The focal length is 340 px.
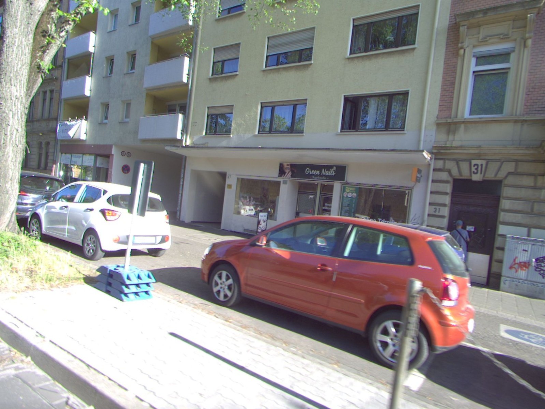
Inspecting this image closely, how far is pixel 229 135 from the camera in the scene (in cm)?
1582

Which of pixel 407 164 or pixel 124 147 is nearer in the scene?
pixel 407 164

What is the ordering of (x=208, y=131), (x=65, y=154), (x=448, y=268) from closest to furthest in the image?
(x=448, y=268)
(x=208, y=131)
(x=65, y=154)

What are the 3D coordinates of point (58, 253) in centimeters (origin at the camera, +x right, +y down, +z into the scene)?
(-437, 97, 693)

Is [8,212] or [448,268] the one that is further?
[8,212]

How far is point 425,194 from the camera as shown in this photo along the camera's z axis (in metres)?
10.7

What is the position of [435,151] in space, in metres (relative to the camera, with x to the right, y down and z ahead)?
(5.14, -1.59, 10.50)

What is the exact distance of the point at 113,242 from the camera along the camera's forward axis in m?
6.26

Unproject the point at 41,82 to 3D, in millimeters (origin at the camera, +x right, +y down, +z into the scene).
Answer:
(-4358, -2199, 6493)

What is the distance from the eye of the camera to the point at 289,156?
42.7 ft

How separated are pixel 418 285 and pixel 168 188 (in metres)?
22.8

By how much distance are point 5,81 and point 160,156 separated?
18.4 m

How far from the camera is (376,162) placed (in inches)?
456

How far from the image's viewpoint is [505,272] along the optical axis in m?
9.06

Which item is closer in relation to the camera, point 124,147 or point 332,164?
point 332,164

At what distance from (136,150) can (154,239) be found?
1664cm

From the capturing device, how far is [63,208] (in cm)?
726

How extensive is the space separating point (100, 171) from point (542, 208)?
24.9 m

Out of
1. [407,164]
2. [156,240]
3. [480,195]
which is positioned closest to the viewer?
[156,240]

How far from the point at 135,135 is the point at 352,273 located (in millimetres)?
18668

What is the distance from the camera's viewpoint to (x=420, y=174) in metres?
10.7

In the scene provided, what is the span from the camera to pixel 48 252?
6.11m

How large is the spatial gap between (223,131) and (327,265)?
13.7m
